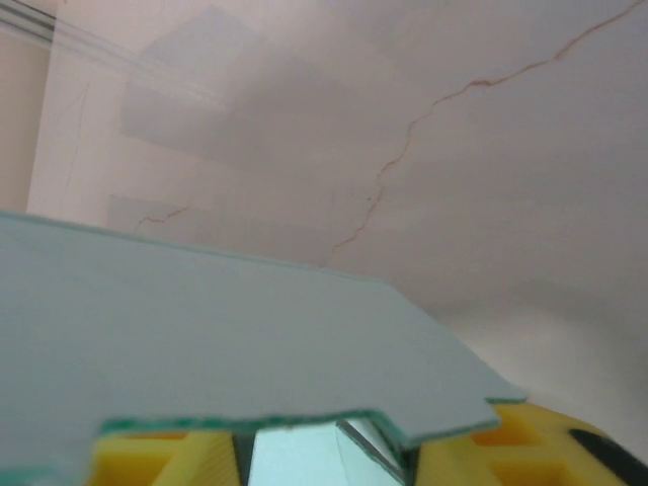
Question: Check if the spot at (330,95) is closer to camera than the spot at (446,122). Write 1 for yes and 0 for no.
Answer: 0

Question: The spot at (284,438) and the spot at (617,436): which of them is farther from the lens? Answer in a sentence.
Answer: From the camera's viewpoint, the farther of the spot at (284,438) and the spot at (617,436) is the spot at (284,438).

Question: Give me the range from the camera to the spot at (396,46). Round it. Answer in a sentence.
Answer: The spot at (396,46) sits 6 inches from the camera.

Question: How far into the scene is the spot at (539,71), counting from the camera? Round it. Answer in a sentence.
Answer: The scene depth at the spot at (539,71) is 5 inches.

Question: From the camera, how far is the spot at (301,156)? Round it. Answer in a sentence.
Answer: In camera coordinates, the spot at (301,156) has a depth of 7 inches.

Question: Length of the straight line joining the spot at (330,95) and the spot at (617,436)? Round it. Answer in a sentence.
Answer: The spot at (330,95) and the spot at (617,436) are 6 inches apart.

